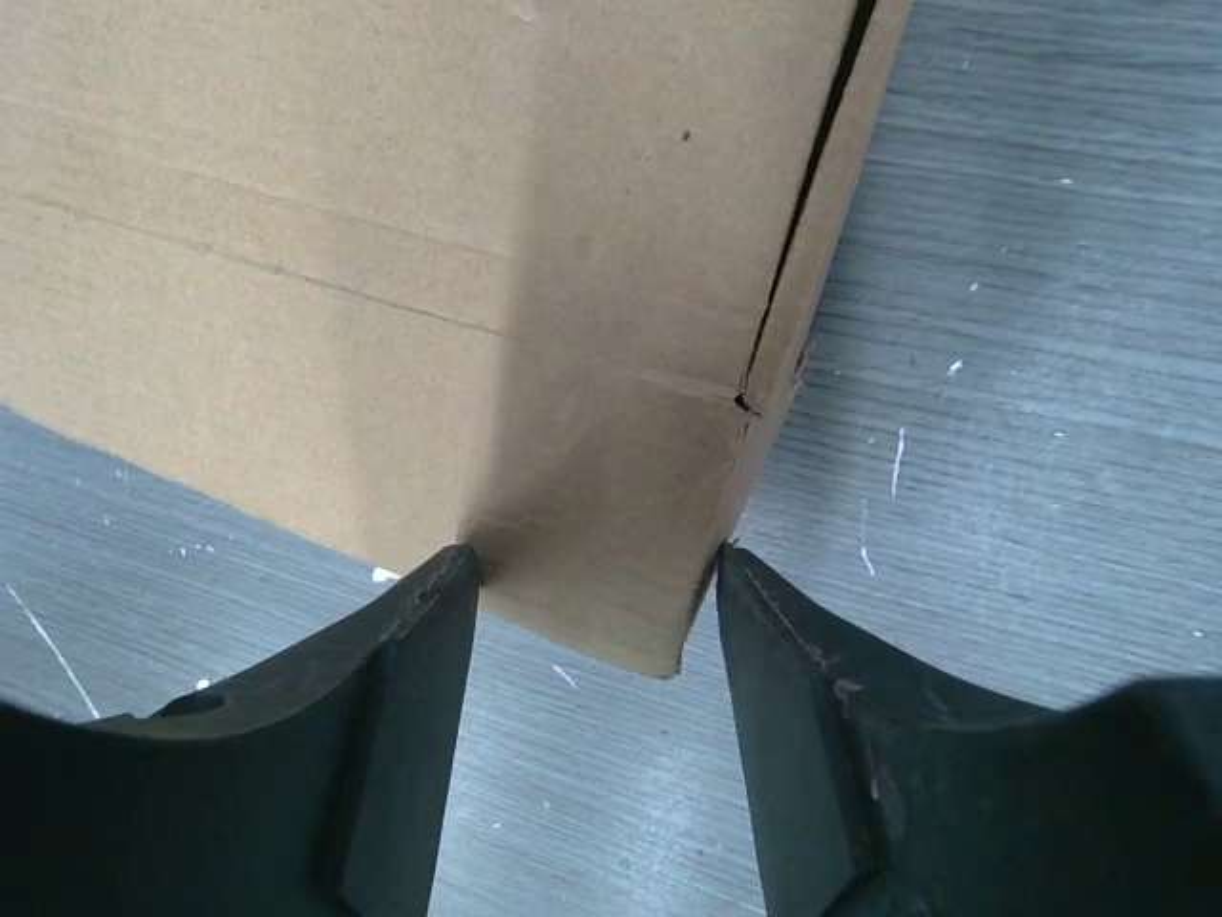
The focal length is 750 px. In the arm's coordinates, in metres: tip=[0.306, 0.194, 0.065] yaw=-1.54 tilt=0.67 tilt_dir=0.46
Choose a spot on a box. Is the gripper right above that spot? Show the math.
Box: at (401, 276)
Going straight down, the gripper lands at: (589, 556)
Error right in the image: about -0.029 m
Error up in the image: about 0.055 m
Image right, in the arm's axes = (cos(yaw), sin(yaw)) = (cos(-1.54), sin(-1.54)) = (0.031, -1.000)
Image up, in the arm's axes = (-sin(yaw), cos(yaw)) = (1.000, 0.031)
Move = error right * image right + error up * image up = -0.029 * (0.031, -1.000) + 0.055 * (1.000, 0.031) = (0.054, 0.031) m
New position = tip + move = (0.306, 0.194) + (0.054, 0.031) = (0.360, 0.225) m
Length of the move = sqrt(0.054^2 + 0.031^2) = 0.062 m
Lined up (within 0.02 m)? 0.062 >= 0.02, so no
